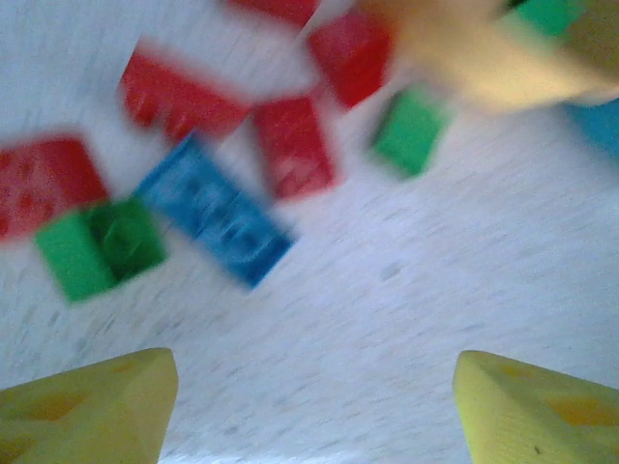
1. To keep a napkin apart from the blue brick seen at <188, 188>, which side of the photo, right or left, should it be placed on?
right
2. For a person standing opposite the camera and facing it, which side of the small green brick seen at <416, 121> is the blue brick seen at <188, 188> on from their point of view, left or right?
right
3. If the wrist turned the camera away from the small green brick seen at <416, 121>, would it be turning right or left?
left
